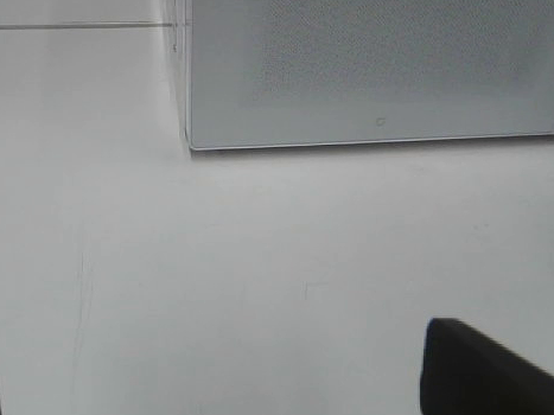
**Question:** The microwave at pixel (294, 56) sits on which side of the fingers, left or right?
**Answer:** right

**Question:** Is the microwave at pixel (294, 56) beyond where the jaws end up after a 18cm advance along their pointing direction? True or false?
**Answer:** True

